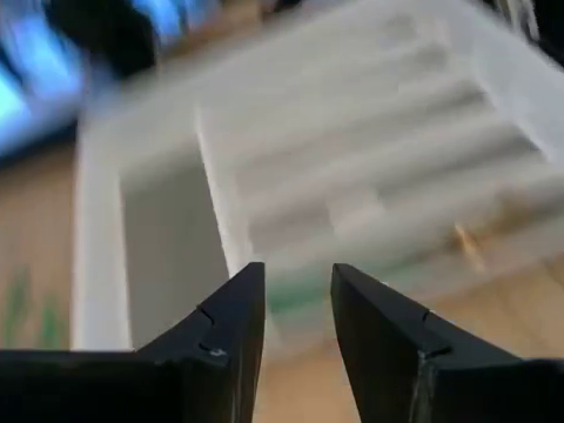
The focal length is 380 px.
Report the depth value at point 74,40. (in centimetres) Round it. 37 cm
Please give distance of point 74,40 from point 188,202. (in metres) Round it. 0.21 m
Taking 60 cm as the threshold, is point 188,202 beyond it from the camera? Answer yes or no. no
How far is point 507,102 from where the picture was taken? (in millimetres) 311 mm
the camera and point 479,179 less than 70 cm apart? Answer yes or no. yes
